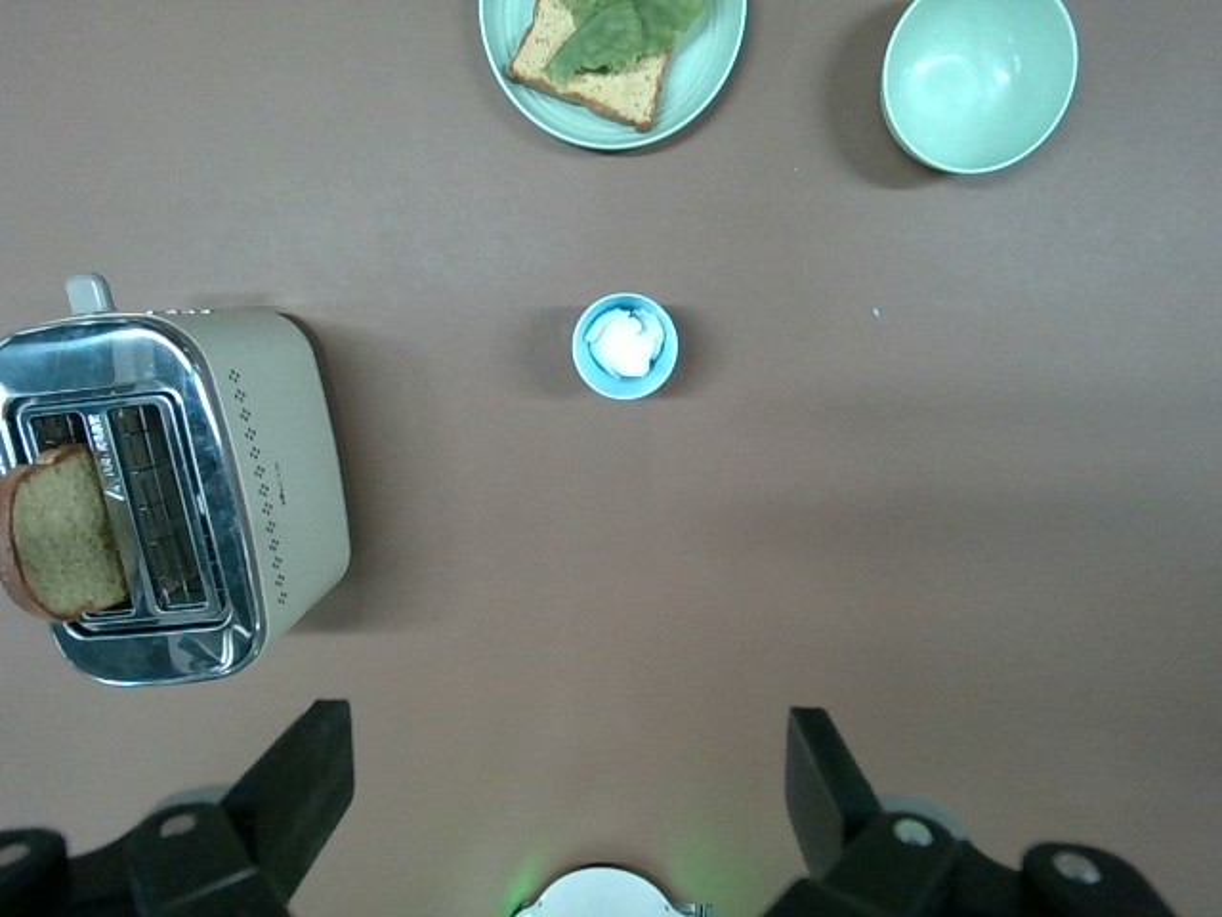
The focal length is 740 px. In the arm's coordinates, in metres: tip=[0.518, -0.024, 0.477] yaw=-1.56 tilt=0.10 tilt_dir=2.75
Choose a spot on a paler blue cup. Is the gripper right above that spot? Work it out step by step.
Paler blue cup: pixel (625, 346)
Where the gripper would land: (626, 438)
Gap right in the picture: about 0.001 m
Gap up in the picture: about 0.079 m
Picture right, in the arm's axes = (cos(yaw), sin(yaw)) = (cos(-1.56), sin(-1.56)) = (0.011, -1.000)
Picture up, in the arm's axes = (-sin(yaw), cos(yaw)) = (1.000, 0.011)
Move = gap right * picture right + gap up * picture up = 0.001 * (0.011, -1.000) + 0.079 * (1.000, 0.011) = (0.079, 0.000) m
New position = tip + move = (0.518, -0.024) + (0.079, 0.000) = (0.597, -0.024) m
Distance to move = sqrt(0.079^2 + 0.000^2) = 0.079 m
Lined up (within 0.02 m)? 0.079 >= 0.02, so no
